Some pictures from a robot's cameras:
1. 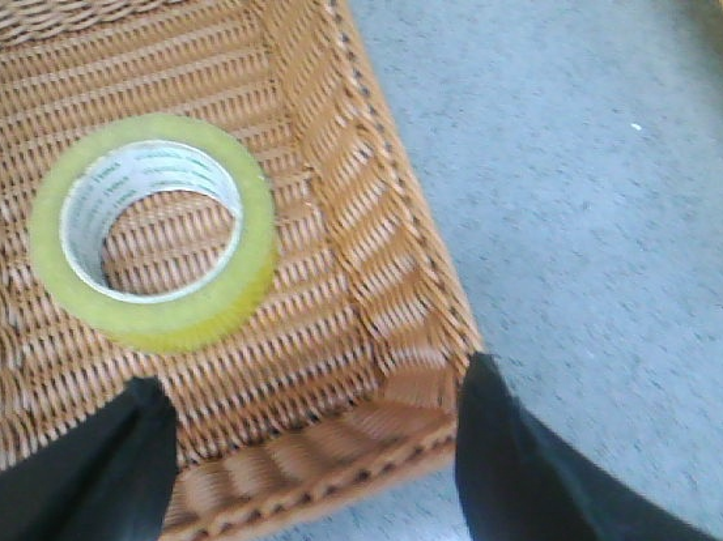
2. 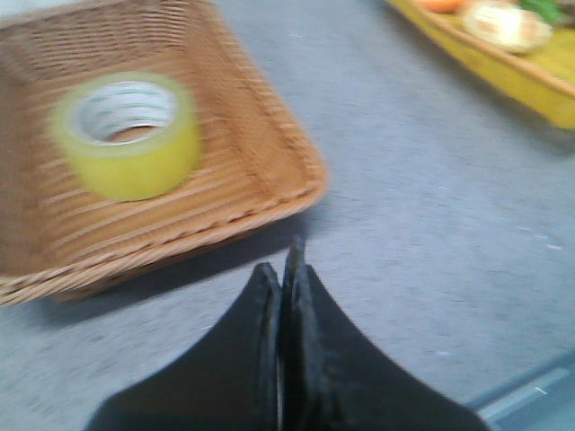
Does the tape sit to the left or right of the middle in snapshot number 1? left
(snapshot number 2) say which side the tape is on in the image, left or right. left
